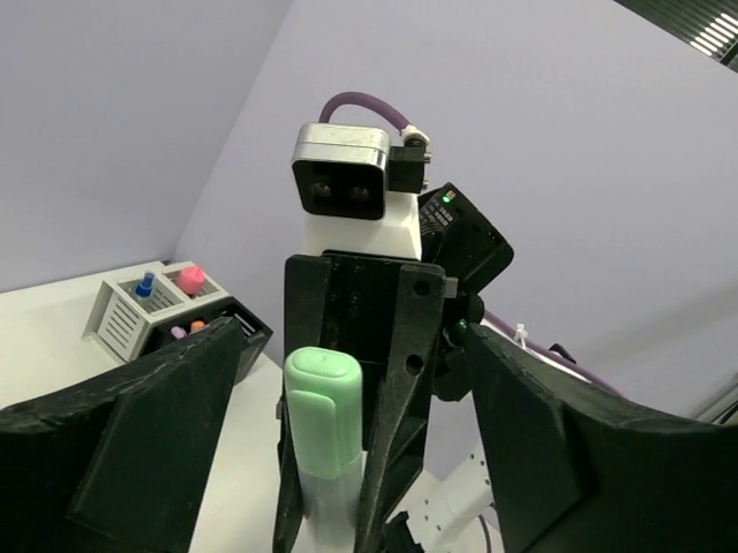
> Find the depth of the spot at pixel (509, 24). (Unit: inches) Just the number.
28.2
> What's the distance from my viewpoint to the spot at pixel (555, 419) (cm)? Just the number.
7.6
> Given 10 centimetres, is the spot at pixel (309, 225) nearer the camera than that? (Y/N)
N
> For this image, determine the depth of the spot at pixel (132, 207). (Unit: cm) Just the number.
85.6
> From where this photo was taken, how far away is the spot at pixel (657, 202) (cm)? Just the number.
69.2
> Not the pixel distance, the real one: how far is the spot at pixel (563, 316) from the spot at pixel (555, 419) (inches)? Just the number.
30.2
